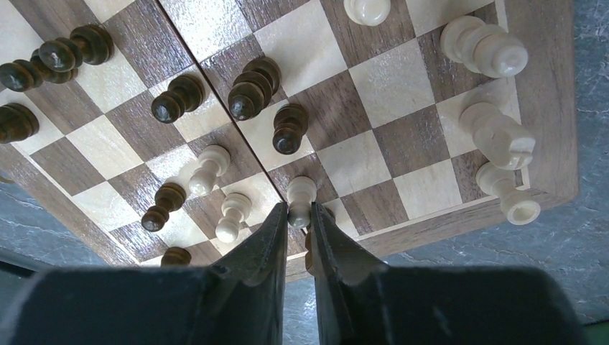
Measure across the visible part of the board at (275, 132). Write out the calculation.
Real size ~ 26.5 cm
Opposite edges: (39, 132), (574, 132)
Size in the image = 574 - 39 = 535 px
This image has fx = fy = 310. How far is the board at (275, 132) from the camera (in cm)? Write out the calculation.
Distance from the camera = focal length * real size / size in the image = 310 * 26.5 / 535 = 15.4 cm
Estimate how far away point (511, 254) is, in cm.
21.7
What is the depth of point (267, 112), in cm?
14.6
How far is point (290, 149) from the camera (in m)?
0.125
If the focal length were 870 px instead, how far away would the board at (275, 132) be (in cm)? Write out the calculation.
Distance from the camera = focal length * real size / size in the image = 870 * 26.5 / 535 = 43.1 cm
